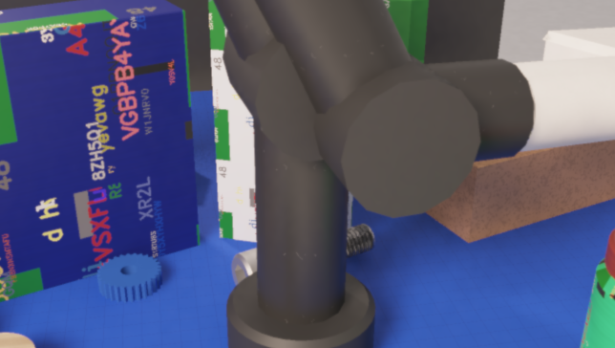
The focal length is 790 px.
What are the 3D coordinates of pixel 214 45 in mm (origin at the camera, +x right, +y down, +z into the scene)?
(-61, -84, 516)

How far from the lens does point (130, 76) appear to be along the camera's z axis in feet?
1.62

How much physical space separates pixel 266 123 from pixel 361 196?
0.181 feet

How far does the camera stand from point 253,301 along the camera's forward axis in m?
0.45

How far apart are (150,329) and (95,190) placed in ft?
0.32

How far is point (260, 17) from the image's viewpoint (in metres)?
0.35

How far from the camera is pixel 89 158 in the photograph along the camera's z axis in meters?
0.50

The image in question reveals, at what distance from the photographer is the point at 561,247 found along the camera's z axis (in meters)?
0.57

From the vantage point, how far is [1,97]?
45.6cm

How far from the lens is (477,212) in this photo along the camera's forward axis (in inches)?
22.40

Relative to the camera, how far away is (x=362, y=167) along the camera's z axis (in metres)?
0.34

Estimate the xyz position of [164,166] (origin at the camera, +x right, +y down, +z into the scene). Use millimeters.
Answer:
(-97, -5, 531)

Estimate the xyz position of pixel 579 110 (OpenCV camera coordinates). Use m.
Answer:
(0.135, -0.032, 0.396)

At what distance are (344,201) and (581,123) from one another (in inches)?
4.95

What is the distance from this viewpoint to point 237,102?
53.0 cm
